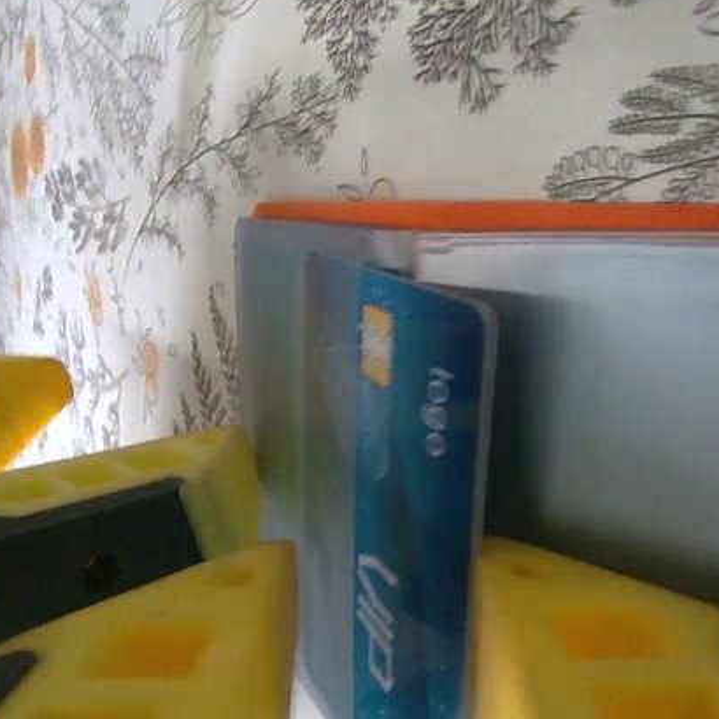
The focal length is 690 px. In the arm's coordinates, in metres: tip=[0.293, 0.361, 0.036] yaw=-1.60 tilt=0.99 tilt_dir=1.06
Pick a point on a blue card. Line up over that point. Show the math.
Blue card: pixel (414, 490)
Spot straight below the gripper: (383, 572)
Gap right in the image ~ 0.008 m
Gap up in the image ~ 0.013 m
Image right, in the arm's axes = (cos(yaw), sin(yaw)) = (cos(-1.60), sin(-1.60)) = (-0.029, -1.000)
Image up, in the arm's axes = (-sin(yaw), cos(yaw)) = (1.000, -0.029)
Move = gap right * image right + gap up * image up = 0.008 * (-0.029, -1.000) + 0.013 * (1.000, -0.029) = (0.013, -0.008) m
Goal = tip + move = (0.293, 0.361) + (0.013, -0.008) = (0.306, 0.353) m
Distance to move = sqrt(0.013**2 + (-0.008)**2) = 0.015 m
Lined up already (within 0.02 m)? 0.015 < 0.02, so yes
